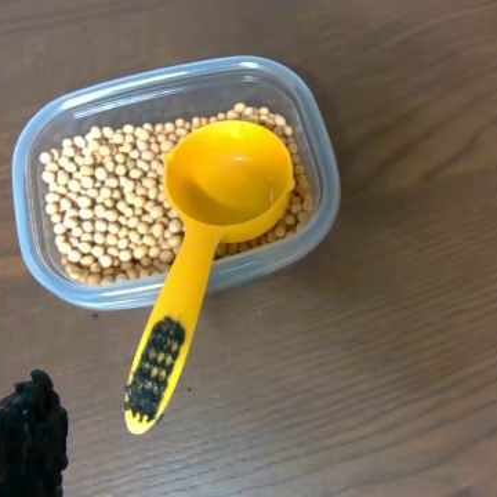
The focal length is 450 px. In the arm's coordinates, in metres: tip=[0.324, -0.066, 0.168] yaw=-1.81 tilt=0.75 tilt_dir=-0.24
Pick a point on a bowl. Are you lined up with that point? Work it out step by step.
Bowl: pixel (196, 89)
Going straight down, the gripper lands at: (269, 400)
Offset right in the picture ≈ -0.042 m
Offset up in the picture ≈ 0.163 m
Picture right, in the arm's axes = (cos(yaw), sin(yaw)) = (cos(-1.81), sin(-1.81)) = (-0.237, -0.972)
Picture up, in the arm's axes = (-sin(yaw), cos(yaw)) = (0.972, -0.237)
Move = offset right × picture right + offset up × picture up = -0.042 × (-0.237, -0.972) + 0.163 × (0.972, -0.237) = (0.168, 0.002) m
Goal = tip + move = (0.324, -0.066) + (0.168, 0.002) = (0.492, -0.064) m
Distance to move = √(0.168² + 0.002²) = 0.168 m
Lined up (within 0.02 m)? 0.168 ≥ 0.02, so no
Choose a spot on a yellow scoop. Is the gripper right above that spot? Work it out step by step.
Yellow scoop: pixel (229, 184)
Going straight down, the gripper lands at: (269, 400)
Offset right in the picture ≈ -0.023 m
Offset up in the picture ≈ 0.113 m
Picture right, in the arm's axes = (cos(yaw), sin(yaw)) = (cos(-1.81), sin(-1.81)) = (-0.237, -0.972)
Picture up, in the arm's axes = (-sin(yaw), cos(yaw)) = (0.972, -0.237)
Move = offset right × picture right + offset up × picture up = -0.023 × (-0.237, -0.972) + 0.113 × (0.972, -0.237) = (0.115, -0.004) m
Goal = tip + move = (0.324, -0.066) + (0.115, -0.004) = (0.439, -0.070) m
Distance to move = √(0.115² + (-0.004)²) = 0.115 m
Lined up (within 0.02 m)? 0.115 ≥ 0.02, so no
